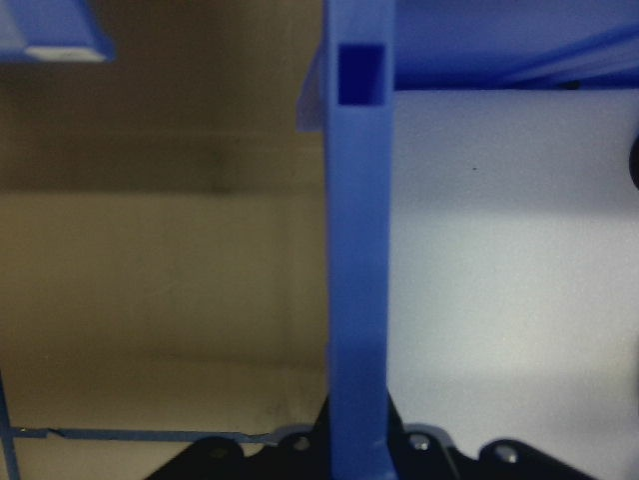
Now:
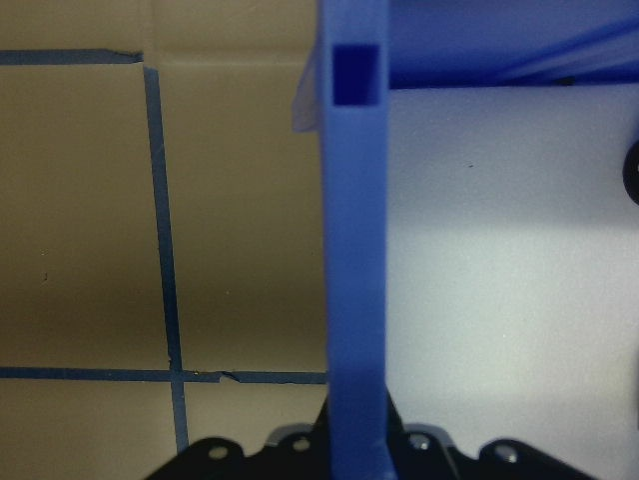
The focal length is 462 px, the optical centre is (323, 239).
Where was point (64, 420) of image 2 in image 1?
out of view
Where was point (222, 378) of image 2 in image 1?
[49, 434]
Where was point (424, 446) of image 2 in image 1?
on the gripper
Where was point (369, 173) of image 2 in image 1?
moved
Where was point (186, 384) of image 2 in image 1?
[15, 439]
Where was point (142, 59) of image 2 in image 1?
out of view
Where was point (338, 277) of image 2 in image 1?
moved
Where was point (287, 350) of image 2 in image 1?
[108, 409]
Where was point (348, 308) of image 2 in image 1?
moved
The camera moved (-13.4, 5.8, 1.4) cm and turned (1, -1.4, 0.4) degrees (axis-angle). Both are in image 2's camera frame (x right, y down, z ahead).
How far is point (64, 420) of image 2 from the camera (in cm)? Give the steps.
In image 1: out of view, so can't triangulate
Estimated depth ≈ 37.8 cm
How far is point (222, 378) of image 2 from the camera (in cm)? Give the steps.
In image 1: (49, 434)
Lens distortion: small
With the camera's turn undone = (49, 434) rotated by (-1, 1.4, -0.4) degrees = (63, 443)
Disparity in x = 63 - 222 = -159 px
Pixels from centre = 63 - 323 = -260 px
Depth = (focal length · move right - pixels from centre · move ahead) / disparity = (462 · (-13.4) - (-260) · 1.4) / (-159) = (-6190.8 - (-364)) / (-159) = -5826.8 / (-159) = 36.6 cm
